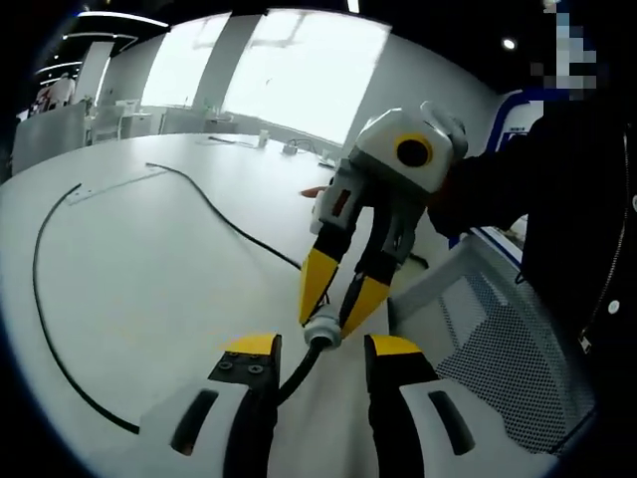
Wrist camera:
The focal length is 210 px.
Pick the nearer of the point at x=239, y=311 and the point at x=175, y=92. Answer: The point at x=239, y=311 is closer to the camera.
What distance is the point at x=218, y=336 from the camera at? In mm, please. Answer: 163 mm or so.
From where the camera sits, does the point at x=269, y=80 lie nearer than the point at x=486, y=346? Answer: no
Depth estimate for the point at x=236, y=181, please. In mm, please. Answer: Close to 524 mm.
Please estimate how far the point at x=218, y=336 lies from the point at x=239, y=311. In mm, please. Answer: I'd say 39 mm.
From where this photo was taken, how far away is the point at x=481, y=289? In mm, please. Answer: The depth is 202 mm.
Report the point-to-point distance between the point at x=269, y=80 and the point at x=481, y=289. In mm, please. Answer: 2938 mm
